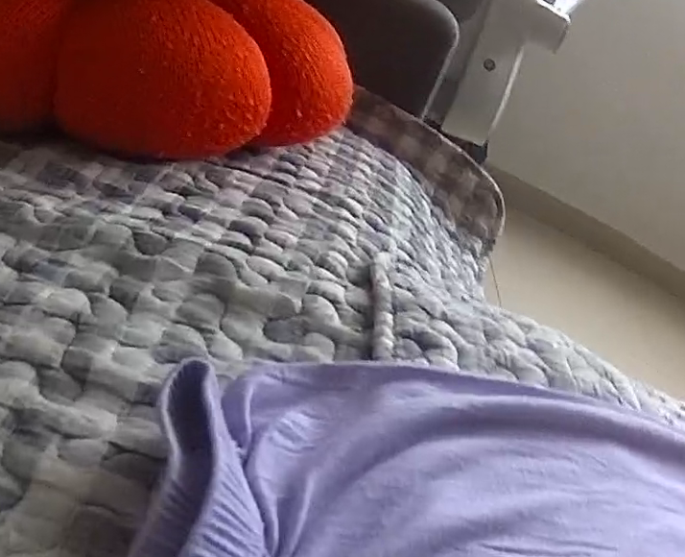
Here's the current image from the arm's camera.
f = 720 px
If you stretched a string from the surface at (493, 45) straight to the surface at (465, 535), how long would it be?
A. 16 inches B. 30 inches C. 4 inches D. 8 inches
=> B
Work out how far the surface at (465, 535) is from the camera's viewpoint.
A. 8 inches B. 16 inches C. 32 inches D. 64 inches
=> A
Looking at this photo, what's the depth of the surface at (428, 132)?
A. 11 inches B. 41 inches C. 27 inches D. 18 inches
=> C
